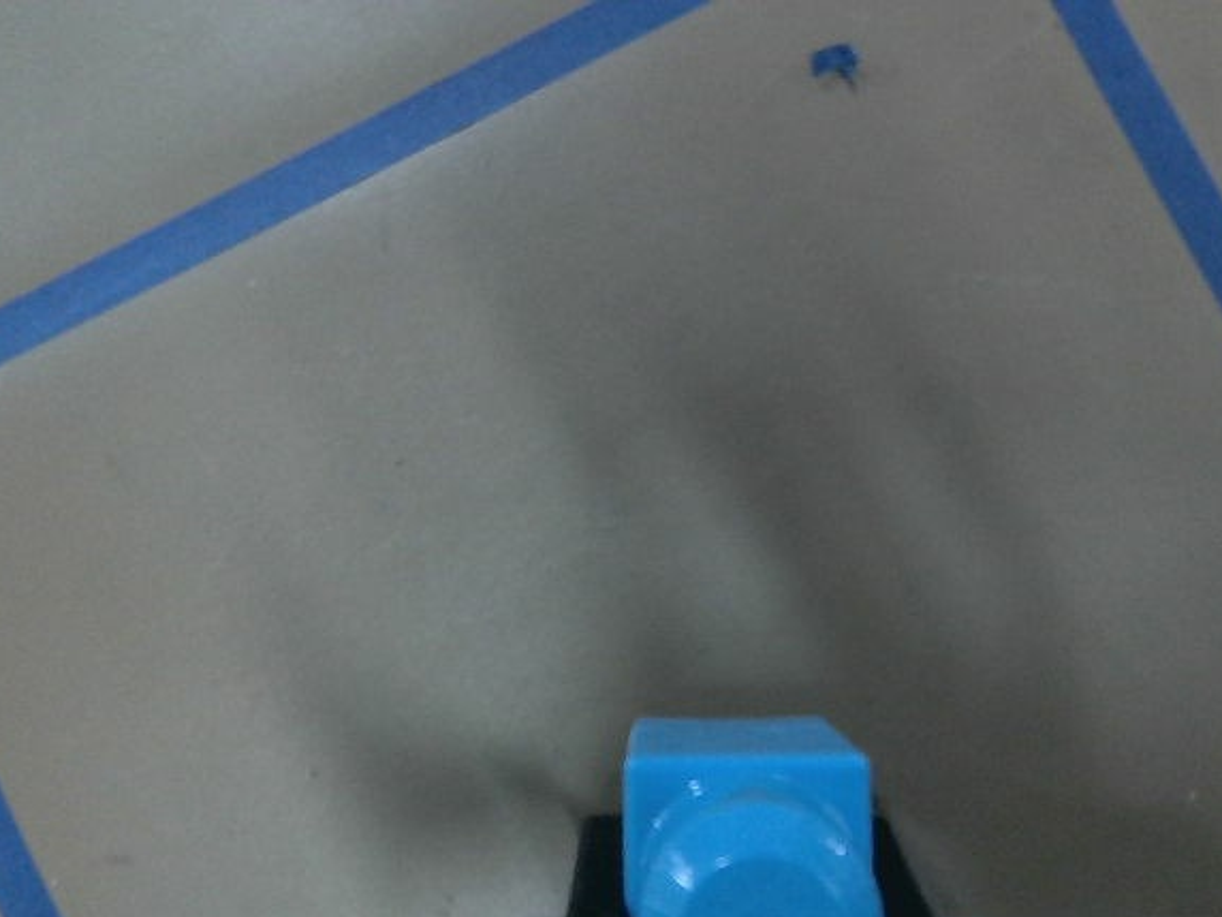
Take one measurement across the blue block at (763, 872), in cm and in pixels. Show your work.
Actual size ≈ 3.2 cm
Opposite edges: (624, 872), (872, 872)
Size in pixels = 872 - 624 = 248 px
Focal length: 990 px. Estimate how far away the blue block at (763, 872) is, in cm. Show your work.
Depth = focal length × actual size / size in pixels = 990 × 3.2 / 248 = 12.8 cm
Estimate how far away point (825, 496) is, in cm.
17.4
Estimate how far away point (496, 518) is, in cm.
17.5
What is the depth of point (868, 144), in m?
0.177
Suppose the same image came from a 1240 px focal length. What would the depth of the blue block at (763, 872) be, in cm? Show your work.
Depth = focal length × actual size / size in pixels = 1240 × 3.2 / 248 = 16.0 cm
